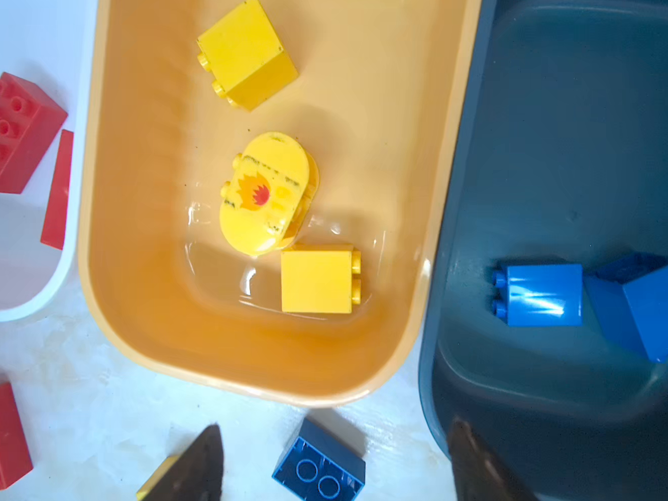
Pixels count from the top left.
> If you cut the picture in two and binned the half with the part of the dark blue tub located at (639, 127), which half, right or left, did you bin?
Right.
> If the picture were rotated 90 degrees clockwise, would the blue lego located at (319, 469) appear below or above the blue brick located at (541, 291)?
Above.
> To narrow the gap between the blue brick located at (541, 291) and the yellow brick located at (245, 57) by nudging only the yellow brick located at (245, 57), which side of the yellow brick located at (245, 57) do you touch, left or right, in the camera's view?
Left.
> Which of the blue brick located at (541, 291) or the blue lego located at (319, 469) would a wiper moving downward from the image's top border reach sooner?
The blue brick.
